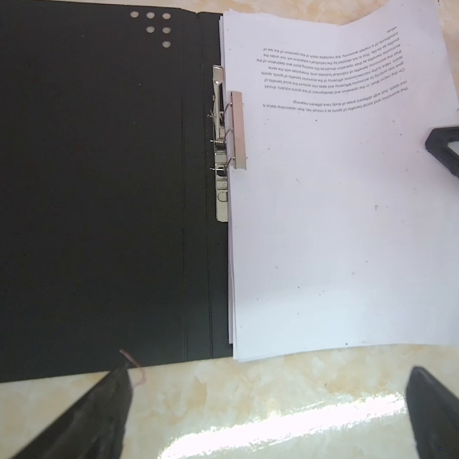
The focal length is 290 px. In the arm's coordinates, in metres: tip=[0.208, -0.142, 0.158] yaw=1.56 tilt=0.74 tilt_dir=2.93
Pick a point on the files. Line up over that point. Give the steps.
Files: at (333, 227)
Spot straight below the gripper: (232, 335)
Error right in the picture ≈ 0.090 m
Error up in the picture ≈ 0.086 m
Picture right, in the arm's axes = (cos(yaw), sin(yaw)) = (cos(1.56), sin(1.56)) = (0.011, 1.000)
Picture up, in the arm's axes = (-sin(yaw), cos(yaw)) = (-1.000, 0.011)
Move = error right × picture right + error up × picture up = 0.090 × (0.011, 1.000) + 0.086 × (-1.000, 0.011) = (-0.085, 0.091) m
Target = tip + move = (0.208, -0.142) + (-0.085, 0.091) = (0.123, -0.051) m
Distance to move = √((-0.085)² + 0.091²) = 0.125 m
Lined up to begin with (within 0.02 m)? 0.125 ≥ 0.02, so no
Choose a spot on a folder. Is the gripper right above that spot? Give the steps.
Folder: at (41, 183)
Spot straight below the gripper: (232, 335)
Error right in the picture ≈ -0.157 m
Error up in the picture ≈ 0.113 m
Picture right, in the arm's axes = (cos(yaw), sin(yaw)) = (cos(1.56), sin(1.56)) = (0.011, 1.000)
Picture up, in the arm's axes = (-sin(yaw), cos(yaw)) = (-1.000, 0.011)
Move = error right × picture right + error up × picture up = -0.157 × (0.011, 1.000) + 0.113 × (-1.000, 0.011) = (-0.115, -0.156) m
Target = tip + move = (0.208, -0.142) + (-0.115, -0.156) = (0.093, -0.298) m
Distance to move = √((-0.115)² + (-0.156)²) = 0.194 m
Lined up (within 0.02 m)? 0.194 ≥ 0.02, so no
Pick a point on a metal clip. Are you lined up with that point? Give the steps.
Metal clip: at (238, 131)
Spot straight below the gripper: (232, 335)
Error right in the picture ≈ 0.000 m
Error up in the picture ≈ 0.162 m
Picture right, in the arm's axes = (cos(yaw), sin(yaw)) = (cos(1.56), sin(1.56)) = (0.011, 1.000)
Picture up, in the arm's axes = (-sin(yaw), cos(yaw)) = (-1.000, 0.011)
Move = error right × picture right + error up × picture up = 0.000 × (0.011, 1.000) + 0.162 × (-1.000, 0.011) = (-0.162, 0.002) m
Target = tip + move = (0.208, -0.142) + (-0.162, 0.002) = (0.046, -0.140) m
Distance to move = √((-0.162)² + 0.002²) = 0.162 m
Lined up (within 0.02 m)? 0.162 ≥ 0.02, so no
